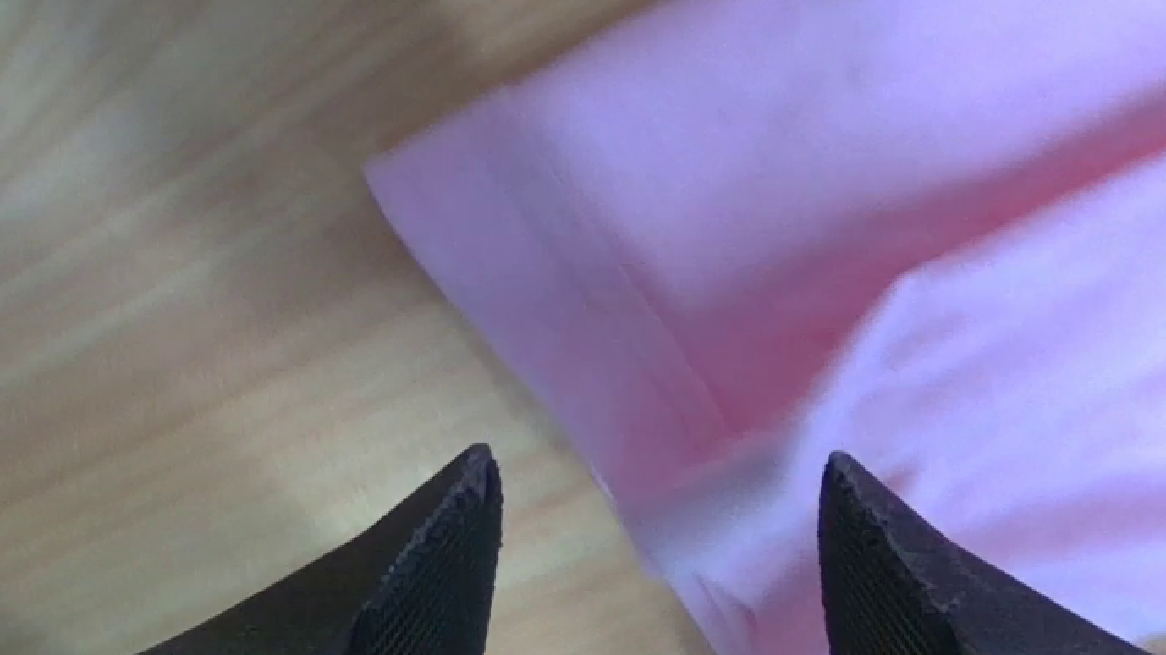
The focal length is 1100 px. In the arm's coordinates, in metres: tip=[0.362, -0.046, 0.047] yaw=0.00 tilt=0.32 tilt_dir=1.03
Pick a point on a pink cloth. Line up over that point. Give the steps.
Pink cloth: at (1146, 190)
Spot straight below the gripper: (620, 329)
Offset right in the picture ~ 0.083 m
Offset up in the picture ~ 0.023 m
Picture right, in the arm's axes = (cos(yaw), sin(yaw)) = (cos(0.00), sin(0.00)) = (1.000, 0.000)
Picture up, in the arm's axes = (-sin(yaw), cos(yaw)) = (0.000, 1.000)
Move = offset right * picture right + offset up * picture up = 0.083 * (1.000, 0.000) + 0.023 * (0.000, 1.000) = (0.083, 0.023) m
Goal = tip + move = (0.362, -0.046) + (0.083, 0.023) = (0.445, -0.023) m
Distance to move = sqrt(0.083**2 + 0.023**2) = 0.086 m
Already lined up (within 0.02 m)? 0.086 >= 0.02, so no
